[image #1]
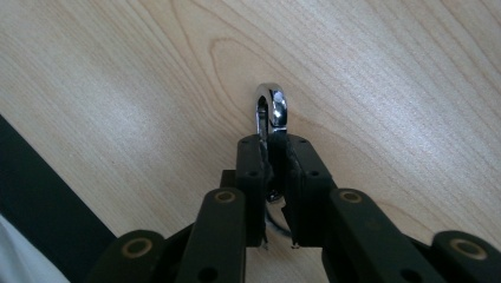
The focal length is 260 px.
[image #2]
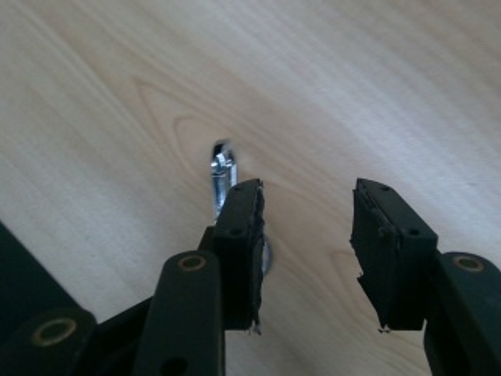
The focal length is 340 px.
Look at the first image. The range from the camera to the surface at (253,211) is 7.4 centimeters.
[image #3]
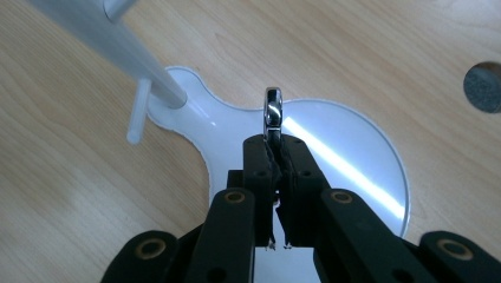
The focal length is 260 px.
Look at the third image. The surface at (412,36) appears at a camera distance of 23.9 centimeters.
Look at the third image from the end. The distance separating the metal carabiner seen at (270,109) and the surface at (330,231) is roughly 4.0 centimeters.
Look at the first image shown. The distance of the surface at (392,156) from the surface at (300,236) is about 6.1 centimeters.
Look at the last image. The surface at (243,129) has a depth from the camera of 22.4 centimeters.
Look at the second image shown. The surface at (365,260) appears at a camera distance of 9.1 centimeters.
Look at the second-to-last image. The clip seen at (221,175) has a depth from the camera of 16.3 centimeters.
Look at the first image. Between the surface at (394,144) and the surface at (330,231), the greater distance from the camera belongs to the surface at (394,144).
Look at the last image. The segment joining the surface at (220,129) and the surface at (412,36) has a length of 20.0 centimeters.
